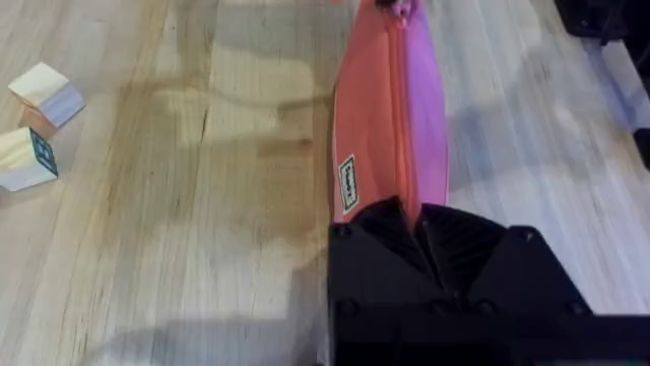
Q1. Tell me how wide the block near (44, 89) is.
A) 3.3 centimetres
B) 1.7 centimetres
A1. A

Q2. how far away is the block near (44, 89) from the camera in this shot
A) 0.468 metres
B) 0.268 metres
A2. B

